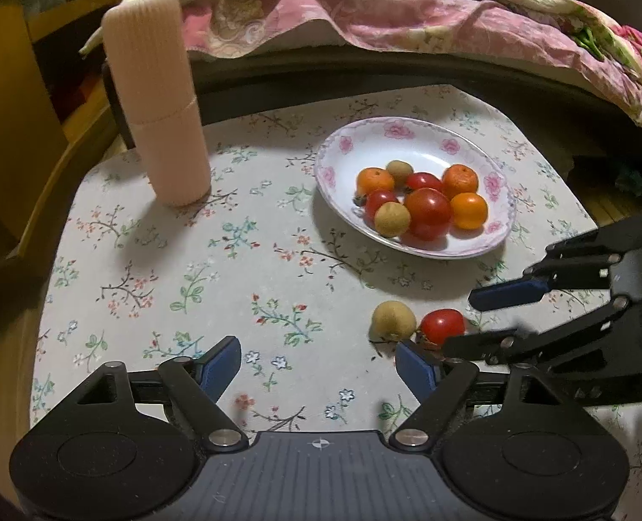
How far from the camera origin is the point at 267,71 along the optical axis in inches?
12.41

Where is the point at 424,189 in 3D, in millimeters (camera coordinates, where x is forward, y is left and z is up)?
(225, -77, 53)

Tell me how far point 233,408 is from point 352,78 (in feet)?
1.154

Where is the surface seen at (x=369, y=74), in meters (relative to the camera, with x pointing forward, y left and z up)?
(0.326, -0.057, 0.221)

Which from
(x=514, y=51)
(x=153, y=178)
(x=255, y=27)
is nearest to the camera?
(x=153, y=178)

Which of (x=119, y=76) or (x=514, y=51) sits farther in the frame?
(x=514, y=51)

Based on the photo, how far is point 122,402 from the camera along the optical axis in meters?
0.063

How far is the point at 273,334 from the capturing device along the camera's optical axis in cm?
20.3

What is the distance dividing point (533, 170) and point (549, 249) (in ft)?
0.683

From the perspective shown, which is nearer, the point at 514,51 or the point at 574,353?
the point at 574,353

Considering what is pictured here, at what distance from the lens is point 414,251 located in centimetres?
20.3

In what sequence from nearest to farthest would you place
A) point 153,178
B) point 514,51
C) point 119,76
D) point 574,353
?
point 574,353 < point 119,76 < point 153,178 < point 514,51

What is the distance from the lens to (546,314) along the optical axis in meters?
0.214

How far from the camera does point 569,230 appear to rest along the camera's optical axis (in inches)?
10.45

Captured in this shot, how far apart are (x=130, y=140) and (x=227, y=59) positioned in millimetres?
143

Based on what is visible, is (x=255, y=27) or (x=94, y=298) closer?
(x=94, y=298)

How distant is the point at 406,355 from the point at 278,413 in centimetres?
9.8

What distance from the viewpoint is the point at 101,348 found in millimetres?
184

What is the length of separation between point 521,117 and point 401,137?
32.1cm

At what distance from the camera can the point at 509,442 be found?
1.99 inches

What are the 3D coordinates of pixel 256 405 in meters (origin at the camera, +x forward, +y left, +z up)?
(0.176, 0.039, -0.088)

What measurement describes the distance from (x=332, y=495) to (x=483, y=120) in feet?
1.506

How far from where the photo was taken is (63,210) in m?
0.539
